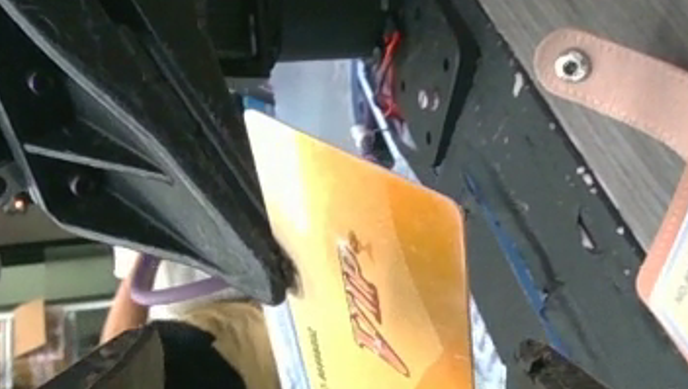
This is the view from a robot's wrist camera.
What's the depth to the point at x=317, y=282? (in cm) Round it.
Approx. 18 cm.
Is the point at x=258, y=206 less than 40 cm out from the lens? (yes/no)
Yes.
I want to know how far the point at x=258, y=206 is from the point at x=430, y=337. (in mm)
Approx. 48 mm.
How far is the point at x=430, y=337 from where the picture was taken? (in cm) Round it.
Approx. 16 cm.
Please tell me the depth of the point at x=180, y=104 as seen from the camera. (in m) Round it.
Approx. 0.18 m.
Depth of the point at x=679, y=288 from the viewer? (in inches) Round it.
Approx. 9 in.
